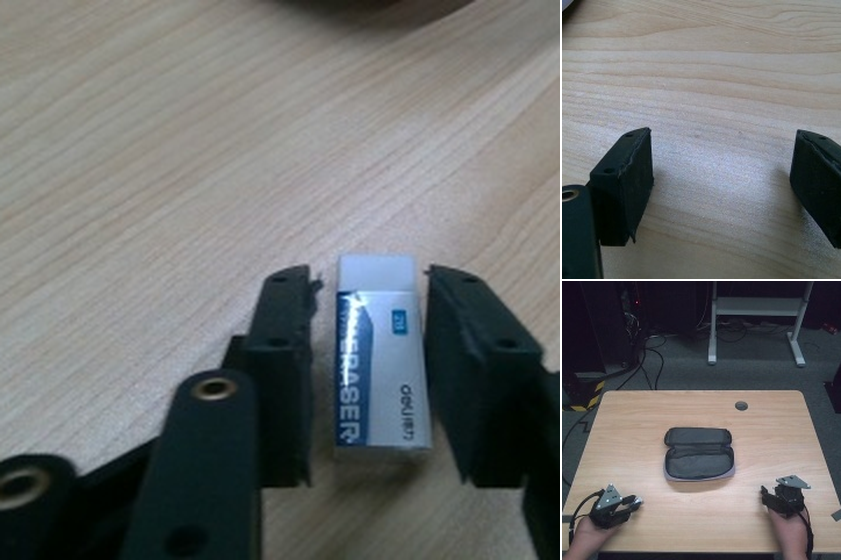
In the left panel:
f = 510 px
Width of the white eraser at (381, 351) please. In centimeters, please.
1.5 centimeters
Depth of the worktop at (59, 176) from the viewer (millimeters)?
140 millimeters
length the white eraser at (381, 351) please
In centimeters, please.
3.7 centimeters
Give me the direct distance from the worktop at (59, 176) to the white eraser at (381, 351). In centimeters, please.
10.6 centimeters
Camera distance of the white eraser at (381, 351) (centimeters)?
9.0 centimeters
